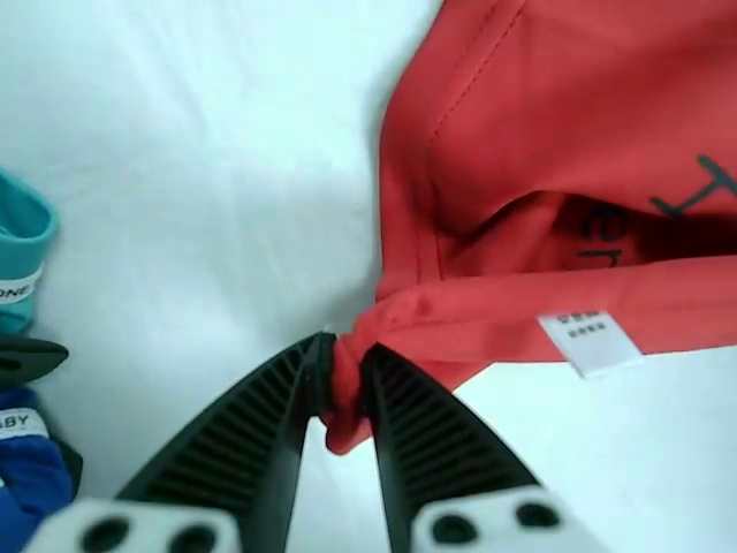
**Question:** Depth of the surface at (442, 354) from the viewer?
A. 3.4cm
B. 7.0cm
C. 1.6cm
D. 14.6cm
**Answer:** D

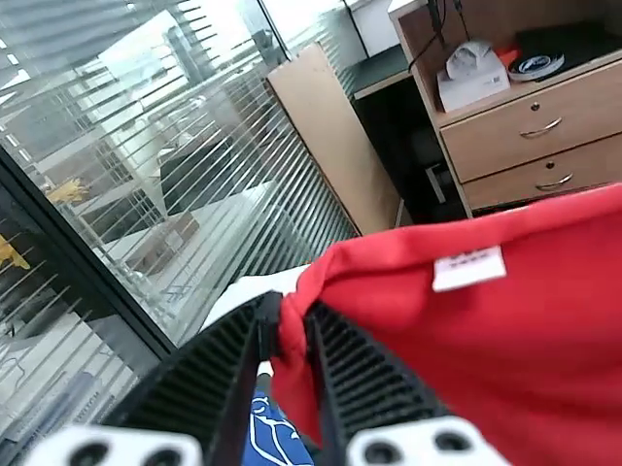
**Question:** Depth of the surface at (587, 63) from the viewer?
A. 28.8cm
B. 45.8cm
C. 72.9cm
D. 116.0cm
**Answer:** D

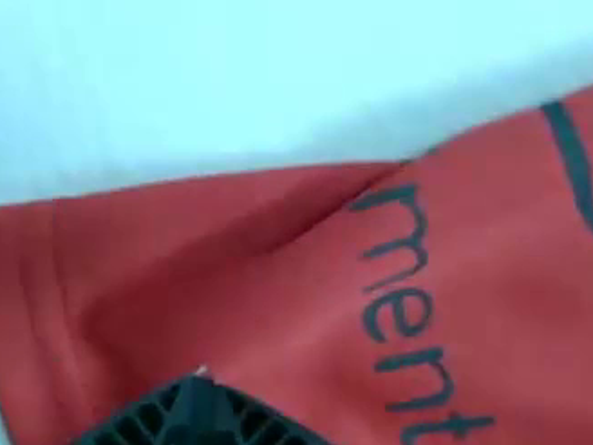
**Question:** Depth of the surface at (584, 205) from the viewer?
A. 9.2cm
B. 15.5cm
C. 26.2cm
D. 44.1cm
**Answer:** B

